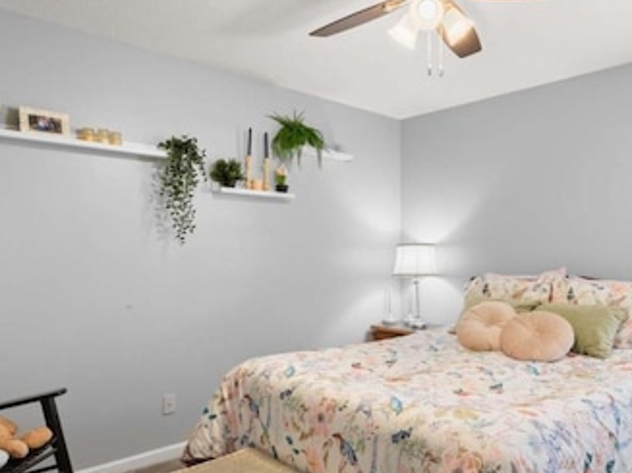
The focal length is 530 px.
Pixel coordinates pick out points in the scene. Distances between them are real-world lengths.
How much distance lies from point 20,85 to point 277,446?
2262mm

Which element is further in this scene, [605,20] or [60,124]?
[60,124]

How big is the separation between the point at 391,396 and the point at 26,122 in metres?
2.30

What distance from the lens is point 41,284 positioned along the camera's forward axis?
3048 millimetres

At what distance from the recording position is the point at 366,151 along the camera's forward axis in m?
4.46

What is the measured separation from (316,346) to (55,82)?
2362mm

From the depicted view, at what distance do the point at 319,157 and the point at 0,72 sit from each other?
1917 mm

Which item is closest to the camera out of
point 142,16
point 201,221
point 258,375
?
point 258,375

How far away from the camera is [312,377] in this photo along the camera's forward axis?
221 centimetres

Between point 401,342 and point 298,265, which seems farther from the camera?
point 298,265

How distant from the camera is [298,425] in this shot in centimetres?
205

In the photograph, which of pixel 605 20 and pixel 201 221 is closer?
pixel 605 20

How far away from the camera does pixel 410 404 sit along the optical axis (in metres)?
1.82

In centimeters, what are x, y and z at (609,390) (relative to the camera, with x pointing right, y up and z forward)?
(117, -62, 194)

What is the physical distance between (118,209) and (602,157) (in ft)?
9.87

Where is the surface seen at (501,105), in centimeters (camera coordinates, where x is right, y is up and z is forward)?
(141, 99, 388)

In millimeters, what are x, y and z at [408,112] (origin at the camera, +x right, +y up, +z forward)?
(818, 1054, 4519)

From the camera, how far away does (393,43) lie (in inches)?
121

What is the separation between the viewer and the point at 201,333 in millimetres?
3553

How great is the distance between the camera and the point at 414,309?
4539 millimetres

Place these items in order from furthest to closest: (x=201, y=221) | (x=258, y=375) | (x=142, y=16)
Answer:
(x=201, y=221), (x=142, y=16), (x=258, y=375)

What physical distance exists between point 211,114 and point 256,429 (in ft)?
6.99

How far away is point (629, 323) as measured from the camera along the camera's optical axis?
106 inches
